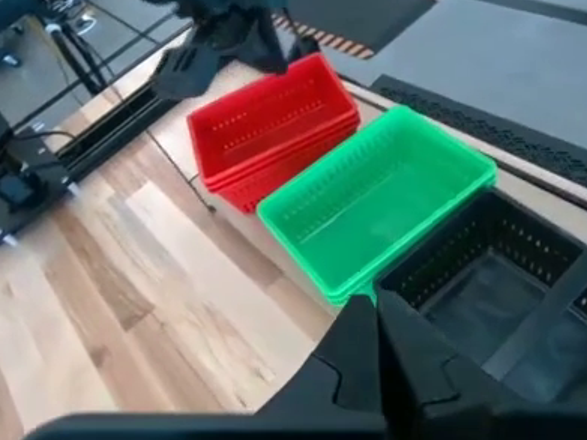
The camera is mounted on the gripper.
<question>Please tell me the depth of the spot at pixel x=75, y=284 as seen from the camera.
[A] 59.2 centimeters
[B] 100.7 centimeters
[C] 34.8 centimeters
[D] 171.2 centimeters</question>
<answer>A</answer>
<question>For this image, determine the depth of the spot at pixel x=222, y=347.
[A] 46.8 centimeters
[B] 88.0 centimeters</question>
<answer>A</answer>
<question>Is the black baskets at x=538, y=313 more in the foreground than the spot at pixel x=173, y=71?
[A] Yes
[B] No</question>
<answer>A</answer>
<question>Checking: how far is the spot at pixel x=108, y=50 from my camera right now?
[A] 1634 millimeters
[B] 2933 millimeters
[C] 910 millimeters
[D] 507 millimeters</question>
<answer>B</answer>
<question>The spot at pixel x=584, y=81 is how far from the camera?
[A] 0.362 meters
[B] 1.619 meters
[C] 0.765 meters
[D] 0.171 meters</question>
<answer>B</answer>
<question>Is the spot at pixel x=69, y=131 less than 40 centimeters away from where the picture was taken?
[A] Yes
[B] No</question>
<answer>B</answer>
